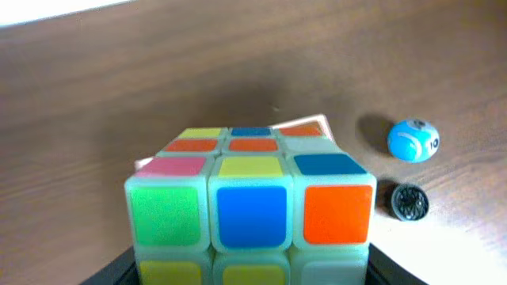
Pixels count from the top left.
The width of the pastel-faced puzzle cube near column 250, row 179 is 19 millimeters.
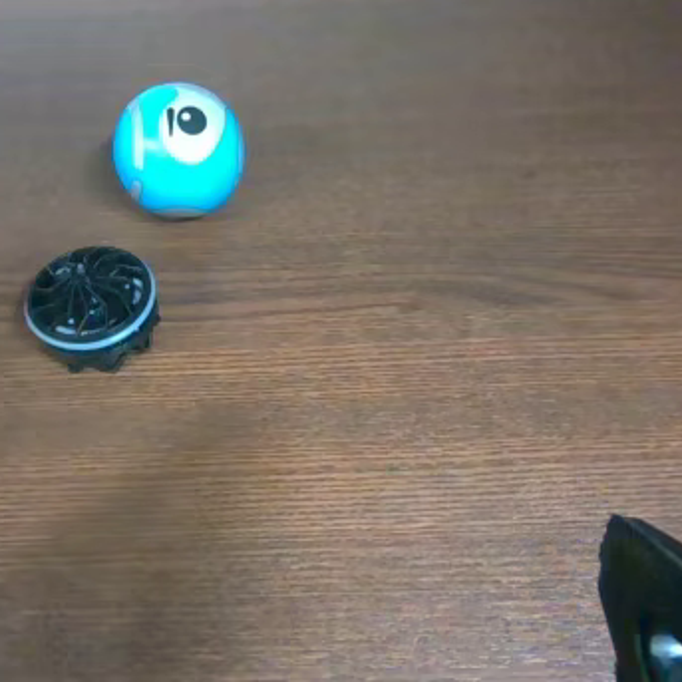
The width of the smooth blue ball is 57 millimeters.
